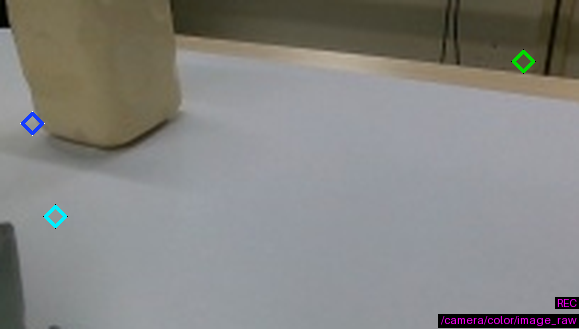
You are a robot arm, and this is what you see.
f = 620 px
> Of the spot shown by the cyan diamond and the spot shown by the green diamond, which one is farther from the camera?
spot shown by the green diamond
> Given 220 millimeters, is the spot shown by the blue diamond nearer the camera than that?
Nope
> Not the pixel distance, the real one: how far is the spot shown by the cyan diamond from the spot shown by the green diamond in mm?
1354
